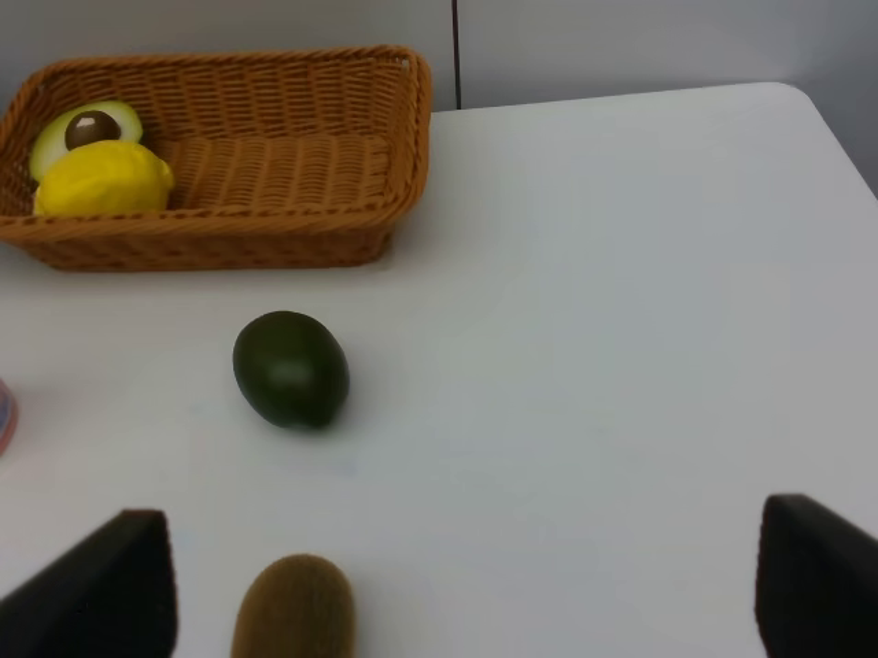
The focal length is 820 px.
If we only count the gripper's forward direction, how far is the round dark green fruit at (x=290, y=368) from the fingertips? No need to be exact. Answer: 292 mm
Lateral offset, tool tip to the round dark green fruit at (x=290, y=368)? No need to be exact. Answer: 80 mm left
